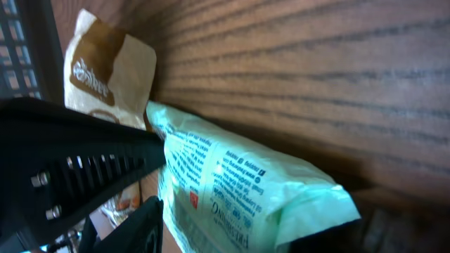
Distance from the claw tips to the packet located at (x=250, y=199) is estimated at 2 cm.
